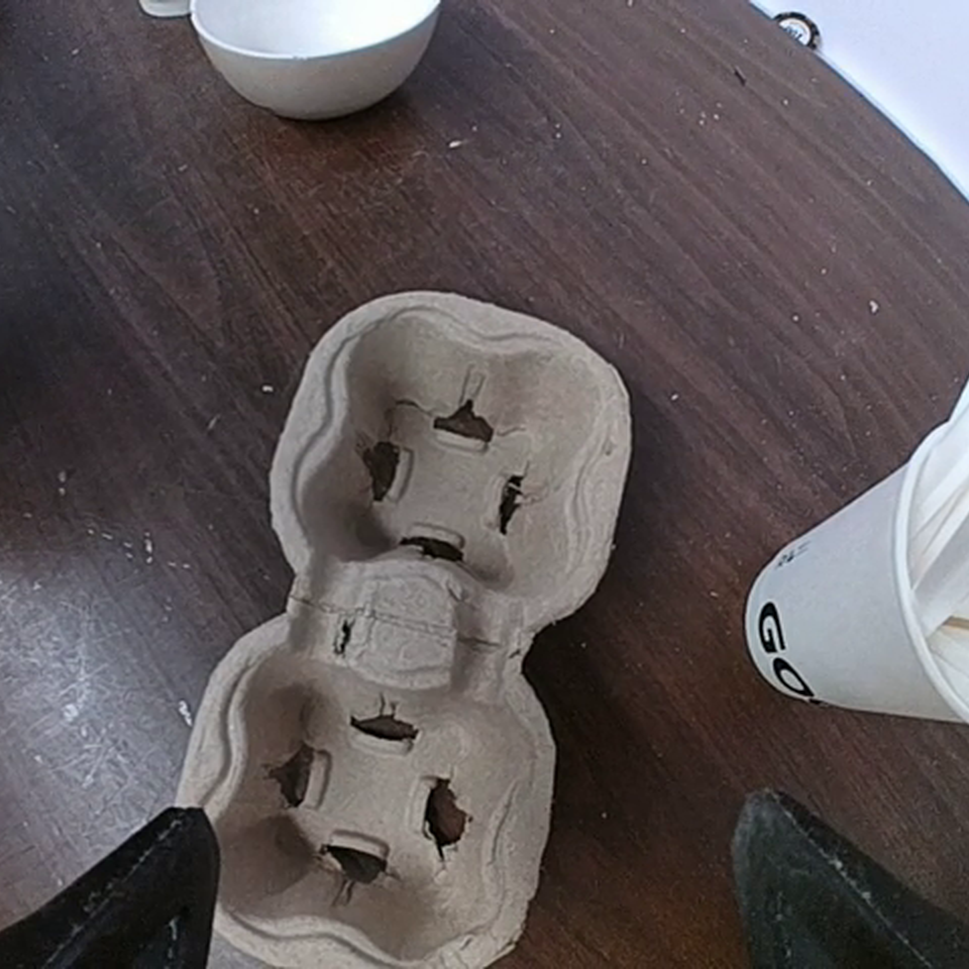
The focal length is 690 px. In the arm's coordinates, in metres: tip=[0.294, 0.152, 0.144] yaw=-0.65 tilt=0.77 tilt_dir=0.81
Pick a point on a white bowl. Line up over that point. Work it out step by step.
White bowl: at (305, 59)
Going straight down, the gripper lands at: (436, 776)
Error right in the picture ≈ -0.058 m
Error up in the picture ≈ 0.258 m
Picture right, in the arm's axes = (cos(yaw), sin(yaw)) = (cos(-0.65), sin(-0.65)) = (0.796, -0.605)
Picture up, in the arm's axes = (-sin(yaw), cos(yaw)) = (0.605, 0.796)
Move = error right × picture right + error up × picture up = -0.058 × (0.796, -0.605) + 0.258 × (0.605, 0.796) = (0.110, 0.240) m
Goal = tip + move = (0.294, 0.152) + (0.110, 0.240) = (0.404, 0.392) m
Distance to move = √(0.110² + 0.240²) = 0.264 m
Lined up to begin with (within 0.02 m)? 0.264 ≥ 0.02, so no
